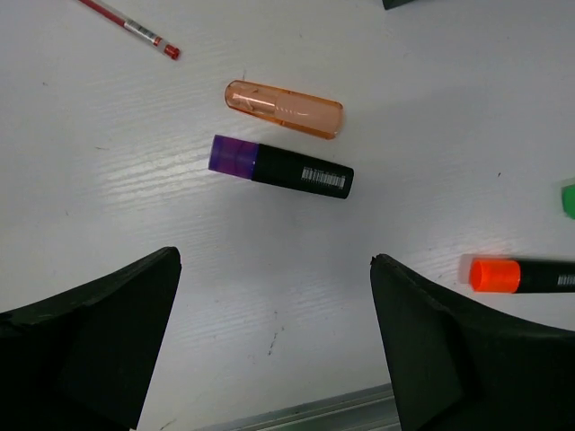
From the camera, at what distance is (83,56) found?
0.245 metres

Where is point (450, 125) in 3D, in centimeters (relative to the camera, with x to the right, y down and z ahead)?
(12.4, -7.1, 26.8)

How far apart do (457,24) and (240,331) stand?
287mm

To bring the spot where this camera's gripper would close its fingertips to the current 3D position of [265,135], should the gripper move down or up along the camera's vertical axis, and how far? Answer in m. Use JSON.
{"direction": "up", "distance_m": 0.078}

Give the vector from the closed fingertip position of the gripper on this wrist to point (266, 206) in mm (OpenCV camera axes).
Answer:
(-10, -26, 121)

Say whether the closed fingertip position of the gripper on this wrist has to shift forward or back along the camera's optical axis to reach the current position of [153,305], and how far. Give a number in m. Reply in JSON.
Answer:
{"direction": "back", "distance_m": 0.027}

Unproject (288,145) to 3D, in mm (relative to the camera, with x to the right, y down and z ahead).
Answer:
(1, -55, 263)

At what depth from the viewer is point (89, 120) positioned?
253 mm

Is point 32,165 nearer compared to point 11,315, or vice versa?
point 11,315

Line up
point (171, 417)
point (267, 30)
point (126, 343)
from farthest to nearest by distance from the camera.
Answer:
point (171, 417)
point (267, 30)
point (126, 343)

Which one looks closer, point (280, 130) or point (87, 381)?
point (87, 381)

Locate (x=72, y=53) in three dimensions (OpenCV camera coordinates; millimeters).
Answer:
(-151, -116, 245)

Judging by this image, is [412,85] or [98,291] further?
[412,85]

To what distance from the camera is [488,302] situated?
295mm

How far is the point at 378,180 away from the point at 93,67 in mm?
223

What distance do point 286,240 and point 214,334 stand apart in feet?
0.321

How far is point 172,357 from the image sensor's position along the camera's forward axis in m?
0.288

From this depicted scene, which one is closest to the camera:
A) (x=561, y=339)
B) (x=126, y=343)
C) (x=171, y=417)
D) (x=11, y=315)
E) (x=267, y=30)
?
(x=561, y=339)

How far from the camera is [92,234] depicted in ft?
0.877

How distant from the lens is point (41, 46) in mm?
243

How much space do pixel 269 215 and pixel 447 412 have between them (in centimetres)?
20.5

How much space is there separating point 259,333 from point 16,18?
0.286 metres

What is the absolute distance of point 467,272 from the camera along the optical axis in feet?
0.950

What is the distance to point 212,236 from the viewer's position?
0.894 feet

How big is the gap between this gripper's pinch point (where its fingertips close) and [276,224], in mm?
125

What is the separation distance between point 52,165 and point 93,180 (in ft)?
0.102

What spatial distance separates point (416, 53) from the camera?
10.13 inches
